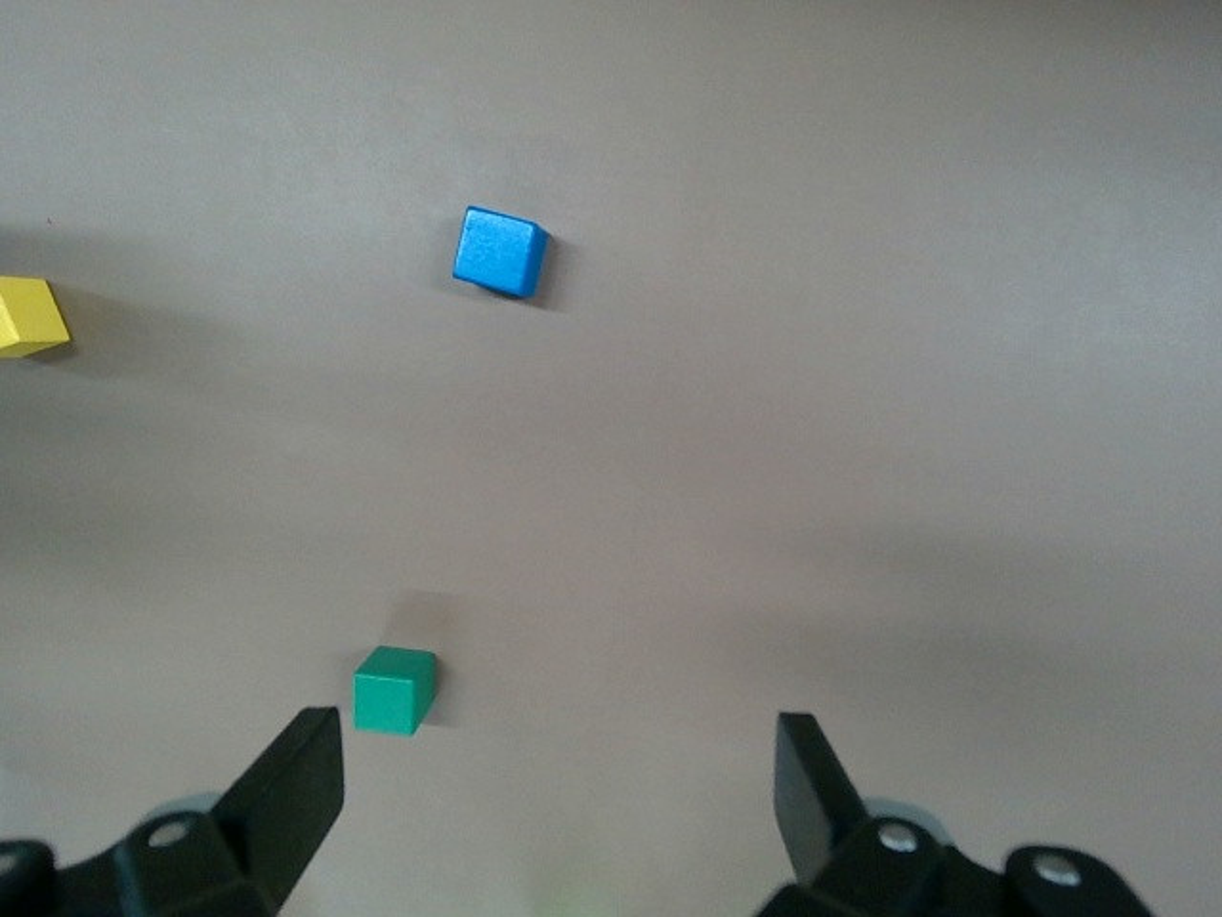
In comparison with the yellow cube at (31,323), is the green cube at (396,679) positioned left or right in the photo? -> right
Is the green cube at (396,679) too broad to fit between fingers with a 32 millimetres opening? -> yes
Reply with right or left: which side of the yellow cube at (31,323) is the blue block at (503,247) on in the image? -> right
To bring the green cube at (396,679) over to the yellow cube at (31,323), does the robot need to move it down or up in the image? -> up
